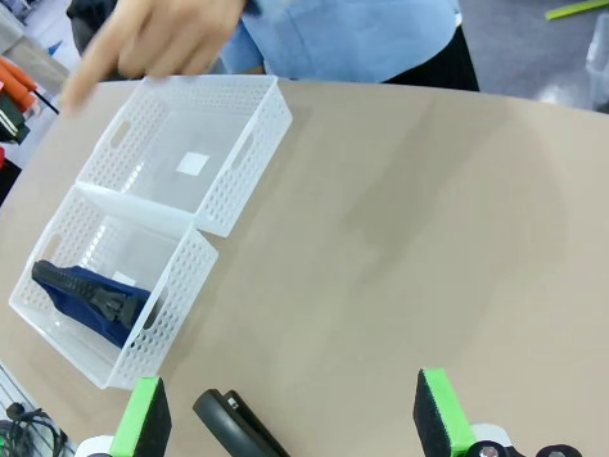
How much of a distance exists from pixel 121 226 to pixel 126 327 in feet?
0.752

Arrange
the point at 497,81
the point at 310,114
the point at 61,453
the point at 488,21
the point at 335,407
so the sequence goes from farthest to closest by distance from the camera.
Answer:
the point at 488,21
the point at 497,81
the point at 61,453
the point at 310,114
the point at 335,407

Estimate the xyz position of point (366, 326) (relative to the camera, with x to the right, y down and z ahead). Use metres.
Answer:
(0.061, 0.095, 0.444)

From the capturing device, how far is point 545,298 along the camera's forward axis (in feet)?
1.257

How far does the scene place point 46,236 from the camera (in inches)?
24.83

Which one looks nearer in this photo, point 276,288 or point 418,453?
point 418,453

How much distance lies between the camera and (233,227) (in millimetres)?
576

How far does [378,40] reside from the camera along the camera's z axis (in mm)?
606

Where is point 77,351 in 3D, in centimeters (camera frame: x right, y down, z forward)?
(-29.0, 15.5, 53.4)

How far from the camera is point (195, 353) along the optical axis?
0.509m

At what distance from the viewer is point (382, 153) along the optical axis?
53.5 centimetres

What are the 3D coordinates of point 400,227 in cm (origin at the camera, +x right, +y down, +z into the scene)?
(10.0, -0.1, 48.1)

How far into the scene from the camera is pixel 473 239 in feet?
1.445

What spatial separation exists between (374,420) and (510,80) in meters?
1.624

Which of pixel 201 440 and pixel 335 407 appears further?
pixel 201 440

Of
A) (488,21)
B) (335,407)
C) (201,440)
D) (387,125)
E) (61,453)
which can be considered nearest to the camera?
(335,407)

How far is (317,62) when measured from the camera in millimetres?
656

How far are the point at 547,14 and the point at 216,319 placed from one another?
6.488 feet

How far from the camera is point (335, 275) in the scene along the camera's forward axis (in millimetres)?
485

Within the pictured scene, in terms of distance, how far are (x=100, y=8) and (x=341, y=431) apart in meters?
2.293

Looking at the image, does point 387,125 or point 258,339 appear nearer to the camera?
point 258,339

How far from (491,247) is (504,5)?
191.2cm

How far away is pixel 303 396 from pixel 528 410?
0.212 m
